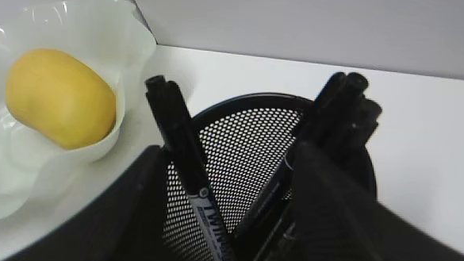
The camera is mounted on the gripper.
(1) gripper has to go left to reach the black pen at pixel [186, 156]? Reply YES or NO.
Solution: YES
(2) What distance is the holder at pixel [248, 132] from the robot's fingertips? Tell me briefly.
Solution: Roughly 46 mm.
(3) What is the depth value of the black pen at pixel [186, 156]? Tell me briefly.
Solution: The camera is 117 mm from the black pen at pixel [186, 156].
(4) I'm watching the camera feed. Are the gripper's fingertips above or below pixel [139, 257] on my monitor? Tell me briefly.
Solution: In the shot, the gripper's fingertips are above pixel [139, 257].
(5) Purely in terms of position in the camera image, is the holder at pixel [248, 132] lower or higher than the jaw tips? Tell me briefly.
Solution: The holder at pixel [248, 132] is higher in the camera image.
